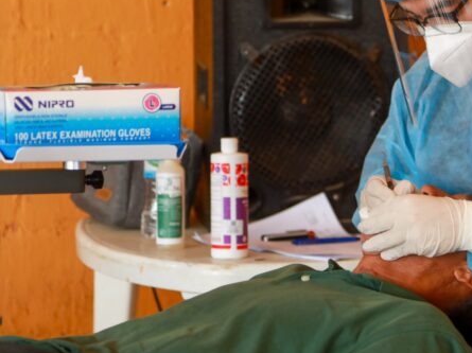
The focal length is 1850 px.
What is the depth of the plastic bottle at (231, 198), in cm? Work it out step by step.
Endpoints: (229, 136), (229, 259)
Real size ≈ 24.0 cm
Size in the image = 259 - 136 = 123 px
Depth = focal length * real size / size in the image = 1850 * 24.0 / 123 = 361.0 cm
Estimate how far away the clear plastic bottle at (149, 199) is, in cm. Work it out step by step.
Endpoints: (150, 160), (147, 237)
Real size ≈ 15.8 cm
Size in the image = sqrt((150 - 147)^2 + (237 - 160)^2) = 77 px
Depth = focal length * real size / size in the image = 1850 * 15.8 / 77 = 379.6 cm
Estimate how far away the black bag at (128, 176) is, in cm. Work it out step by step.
Endpoints: (71, 200), (203, 152)
Real size ≈ 29.2 cm
Size in the image = sqrt((203 - 71)^2 + (200 - 152)^2) = 140 px
Depth = focal length * real size / size in the image = 1850 * 29.2 / 140 = 385.9 cm
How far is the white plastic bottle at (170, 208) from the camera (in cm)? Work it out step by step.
Endpoints: (170, 159), (170, 246)
Real size ≈ 17.3 cm
Size in the image = 246 - 159 = 87 px
Depth = focal length * real size / size in the image = 1850 * 17.3 / 87 = 367.9 cm
